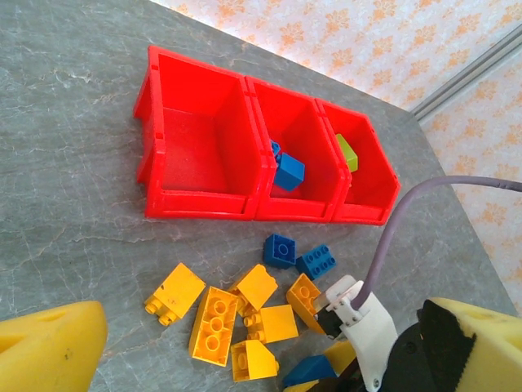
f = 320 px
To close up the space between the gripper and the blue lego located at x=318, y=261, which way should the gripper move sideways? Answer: right
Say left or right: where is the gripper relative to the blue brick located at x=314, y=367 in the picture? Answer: left
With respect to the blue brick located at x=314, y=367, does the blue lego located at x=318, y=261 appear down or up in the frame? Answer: up
